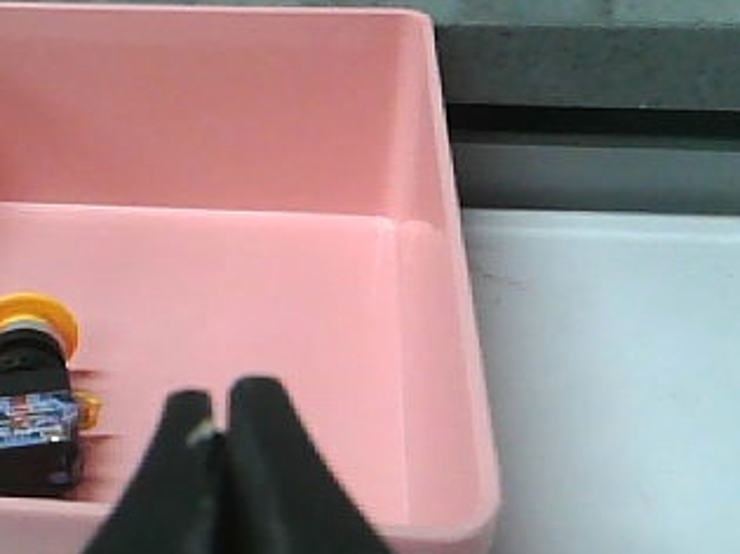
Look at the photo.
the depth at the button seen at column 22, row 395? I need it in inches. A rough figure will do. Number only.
15
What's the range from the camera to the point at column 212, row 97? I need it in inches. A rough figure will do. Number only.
20
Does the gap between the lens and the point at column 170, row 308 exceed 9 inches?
Yes
